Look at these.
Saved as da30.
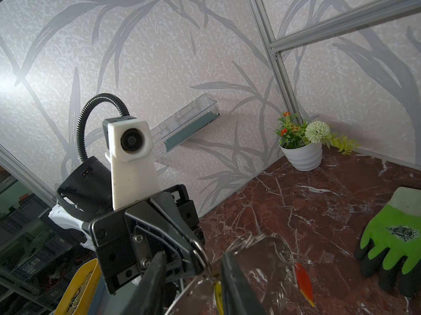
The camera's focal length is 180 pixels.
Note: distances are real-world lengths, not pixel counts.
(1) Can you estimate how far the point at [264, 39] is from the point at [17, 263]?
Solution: 3105 millimetres
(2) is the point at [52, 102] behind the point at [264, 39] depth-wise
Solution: No
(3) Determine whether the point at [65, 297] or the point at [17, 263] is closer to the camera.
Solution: The point at [65, 297]
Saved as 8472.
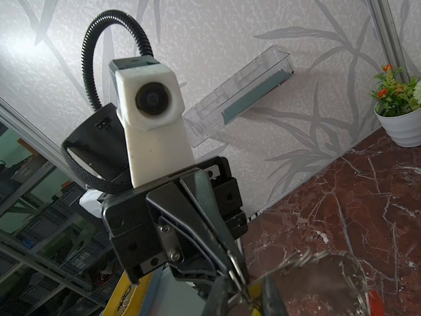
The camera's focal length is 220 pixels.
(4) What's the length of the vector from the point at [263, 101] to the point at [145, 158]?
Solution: 608 millimetres
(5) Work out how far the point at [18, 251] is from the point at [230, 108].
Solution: 2805 millimetres
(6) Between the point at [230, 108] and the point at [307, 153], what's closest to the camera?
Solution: The point at [230, 108]
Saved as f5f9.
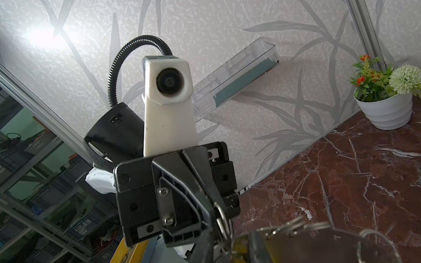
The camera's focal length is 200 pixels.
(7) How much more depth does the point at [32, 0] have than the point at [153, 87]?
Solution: 453 millimetres
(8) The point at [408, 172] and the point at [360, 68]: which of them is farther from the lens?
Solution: The point at [360, 68]
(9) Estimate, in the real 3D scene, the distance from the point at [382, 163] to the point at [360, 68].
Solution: 248 millimetres
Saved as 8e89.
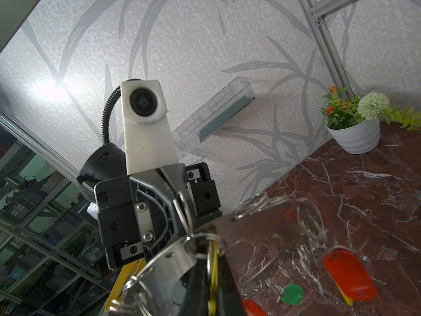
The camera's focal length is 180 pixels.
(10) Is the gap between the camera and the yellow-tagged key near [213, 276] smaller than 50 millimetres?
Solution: No
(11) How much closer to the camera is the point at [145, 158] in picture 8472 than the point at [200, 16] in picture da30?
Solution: 467 millimetres
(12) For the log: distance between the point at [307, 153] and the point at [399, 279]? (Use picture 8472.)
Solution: 476 millimetres
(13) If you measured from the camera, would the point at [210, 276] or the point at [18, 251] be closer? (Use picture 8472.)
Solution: The point at [210, 276]
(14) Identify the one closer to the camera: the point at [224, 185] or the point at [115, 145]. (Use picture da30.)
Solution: The point at [115, 145]
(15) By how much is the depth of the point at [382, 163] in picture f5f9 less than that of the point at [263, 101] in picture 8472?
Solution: 212 millimetres
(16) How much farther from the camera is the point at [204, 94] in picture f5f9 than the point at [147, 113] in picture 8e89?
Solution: 517 millimetres
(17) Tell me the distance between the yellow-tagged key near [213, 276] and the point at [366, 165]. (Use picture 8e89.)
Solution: 646 millimetres
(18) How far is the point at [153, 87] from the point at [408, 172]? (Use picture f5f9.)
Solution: 594 millimetres
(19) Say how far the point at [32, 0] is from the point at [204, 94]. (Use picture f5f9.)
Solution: 549 millimetres
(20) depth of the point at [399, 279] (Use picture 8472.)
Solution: 356 millimetres
